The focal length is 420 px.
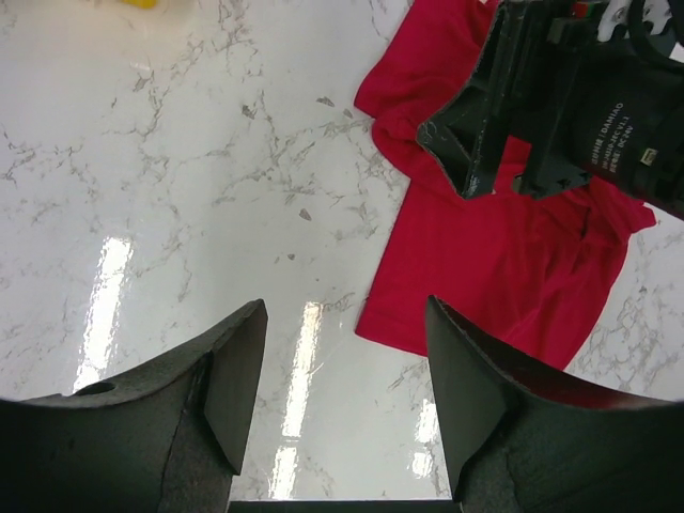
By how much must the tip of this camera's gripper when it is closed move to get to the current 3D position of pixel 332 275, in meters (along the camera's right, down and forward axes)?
(-0.010, -0.005, 0.180)

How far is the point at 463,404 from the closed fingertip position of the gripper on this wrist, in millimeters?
59

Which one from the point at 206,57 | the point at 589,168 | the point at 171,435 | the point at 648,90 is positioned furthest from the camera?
the point at 206,57

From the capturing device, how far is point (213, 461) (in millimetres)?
92

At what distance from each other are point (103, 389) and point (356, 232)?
0.890ft

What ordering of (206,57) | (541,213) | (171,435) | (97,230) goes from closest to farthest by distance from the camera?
(171,435), (97,230), (206,57), (541,213)

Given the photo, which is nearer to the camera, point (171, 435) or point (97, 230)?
point (171, 435)

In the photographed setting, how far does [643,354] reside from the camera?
18.29 inches

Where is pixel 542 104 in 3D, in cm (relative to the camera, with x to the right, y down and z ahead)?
(9.6, -7.6, 20.6)

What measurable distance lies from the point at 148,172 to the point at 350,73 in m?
0.172

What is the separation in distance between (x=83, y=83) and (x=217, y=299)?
0.164 meters

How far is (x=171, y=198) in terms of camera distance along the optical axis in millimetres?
286

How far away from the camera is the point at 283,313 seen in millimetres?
315

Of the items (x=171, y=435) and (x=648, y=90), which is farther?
(x=648, y=90)

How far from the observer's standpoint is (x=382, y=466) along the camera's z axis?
345mm

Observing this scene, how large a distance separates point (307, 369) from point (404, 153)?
190 millimetres

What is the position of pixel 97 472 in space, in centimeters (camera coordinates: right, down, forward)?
(-3.4, 2.9, 5.6)

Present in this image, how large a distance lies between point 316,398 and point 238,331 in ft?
0.756

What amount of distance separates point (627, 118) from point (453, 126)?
0.095 m

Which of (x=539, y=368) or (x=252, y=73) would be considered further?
(x=252, y=73)

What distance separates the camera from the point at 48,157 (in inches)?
10.21

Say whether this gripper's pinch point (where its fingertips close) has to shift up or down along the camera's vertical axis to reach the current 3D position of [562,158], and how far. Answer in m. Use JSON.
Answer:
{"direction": "up", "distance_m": 0.071}

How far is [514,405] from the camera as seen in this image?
0.070 meters

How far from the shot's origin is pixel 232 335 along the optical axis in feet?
0.351

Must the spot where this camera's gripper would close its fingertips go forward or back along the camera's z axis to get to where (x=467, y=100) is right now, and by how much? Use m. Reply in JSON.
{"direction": "forward", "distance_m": 0.087}

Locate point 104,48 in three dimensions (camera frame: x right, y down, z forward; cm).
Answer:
(-15.9, -13.7, 27.1)

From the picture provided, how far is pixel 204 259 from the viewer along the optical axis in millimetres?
294
